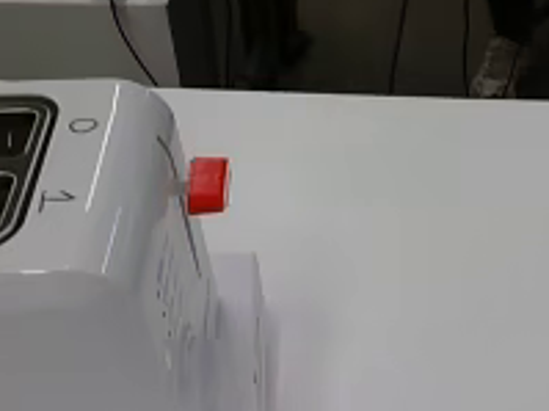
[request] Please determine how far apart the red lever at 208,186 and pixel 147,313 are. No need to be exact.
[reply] approx 9 cm
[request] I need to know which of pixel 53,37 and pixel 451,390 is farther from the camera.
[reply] Pixel 53,37, by depth.
